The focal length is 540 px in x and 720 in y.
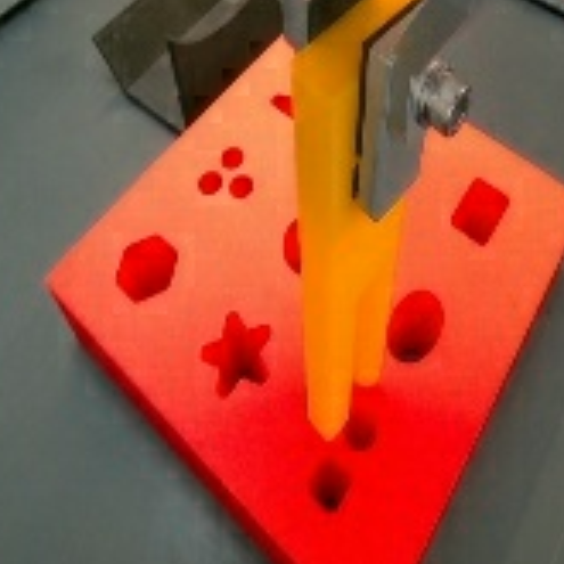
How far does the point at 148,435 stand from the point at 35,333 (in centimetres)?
9.9

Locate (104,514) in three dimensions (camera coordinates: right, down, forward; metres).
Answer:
(-0.097, 0.096, 0.303)

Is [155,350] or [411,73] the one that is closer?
[411,73]

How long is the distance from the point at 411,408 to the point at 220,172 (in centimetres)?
16.2

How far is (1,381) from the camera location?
344 mm

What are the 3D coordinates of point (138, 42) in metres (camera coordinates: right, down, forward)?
(-0.119, -0.150, 0.451)

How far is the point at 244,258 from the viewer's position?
309mm

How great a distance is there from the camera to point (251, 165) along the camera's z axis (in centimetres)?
34.0

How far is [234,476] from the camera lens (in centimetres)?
25.6

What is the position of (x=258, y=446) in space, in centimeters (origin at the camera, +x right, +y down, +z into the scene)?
(-1.1, 5.9, 26.1)

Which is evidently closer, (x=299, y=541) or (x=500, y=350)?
(x=299, y=541)

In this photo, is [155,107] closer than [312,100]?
No

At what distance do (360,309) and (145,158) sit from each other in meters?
0.260

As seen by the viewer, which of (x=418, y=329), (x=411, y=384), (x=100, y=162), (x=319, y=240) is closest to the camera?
(x=319, y=240)

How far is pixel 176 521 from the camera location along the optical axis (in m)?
0.298

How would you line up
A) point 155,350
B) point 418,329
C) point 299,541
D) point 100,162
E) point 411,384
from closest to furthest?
point 299,541, point 411,384, point 155,350, point 418,329, point 100,162

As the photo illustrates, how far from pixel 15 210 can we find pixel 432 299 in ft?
1.001

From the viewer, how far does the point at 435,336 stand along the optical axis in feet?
0.981

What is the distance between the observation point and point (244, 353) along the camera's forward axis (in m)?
0.302

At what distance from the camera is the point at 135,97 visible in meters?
0.446

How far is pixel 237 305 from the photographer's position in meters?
0.296

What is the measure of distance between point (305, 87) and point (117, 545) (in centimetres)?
23.8

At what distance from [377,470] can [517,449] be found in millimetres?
102
